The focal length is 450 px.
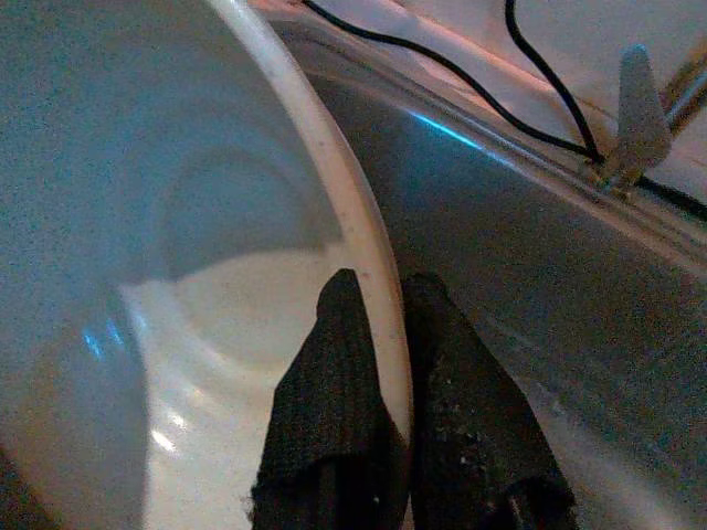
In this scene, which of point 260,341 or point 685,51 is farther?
point 685,51

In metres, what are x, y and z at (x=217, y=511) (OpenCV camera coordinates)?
(-0.040, 0.075, 0.132)

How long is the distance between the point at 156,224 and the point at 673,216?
36.1 cm

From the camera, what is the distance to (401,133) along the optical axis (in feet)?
1.01

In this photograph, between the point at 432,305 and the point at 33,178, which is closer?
the point at 432,305

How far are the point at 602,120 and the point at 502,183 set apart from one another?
11.3 centimetres

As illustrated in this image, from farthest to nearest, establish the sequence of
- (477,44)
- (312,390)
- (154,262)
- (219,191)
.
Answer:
(477,44), (154,262), (219,191), (312,390)

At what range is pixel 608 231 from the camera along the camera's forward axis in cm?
29.1

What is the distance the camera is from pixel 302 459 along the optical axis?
0.185 feet

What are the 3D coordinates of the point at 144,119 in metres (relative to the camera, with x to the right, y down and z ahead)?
(-0.055, -0.037, 0.117)

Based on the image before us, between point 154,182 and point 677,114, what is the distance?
32.1cm

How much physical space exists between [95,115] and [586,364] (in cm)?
34.6

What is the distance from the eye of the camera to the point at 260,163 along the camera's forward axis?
0.11 meters

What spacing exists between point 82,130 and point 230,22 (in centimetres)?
8.6

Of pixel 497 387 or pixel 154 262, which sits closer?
pixel 497 387

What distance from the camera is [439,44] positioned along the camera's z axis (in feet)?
1.18

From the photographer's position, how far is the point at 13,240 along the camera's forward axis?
13.7 cm

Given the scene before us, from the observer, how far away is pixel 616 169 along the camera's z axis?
29.6 cm

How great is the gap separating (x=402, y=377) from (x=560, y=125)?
341mm

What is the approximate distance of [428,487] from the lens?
0.06m

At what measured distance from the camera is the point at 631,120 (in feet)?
0.88

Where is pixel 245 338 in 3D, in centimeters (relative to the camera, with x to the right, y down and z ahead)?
(-3.2, 2.3, 13.1)

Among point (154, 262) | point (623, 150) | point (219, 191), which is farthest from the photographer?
point (623, 150)
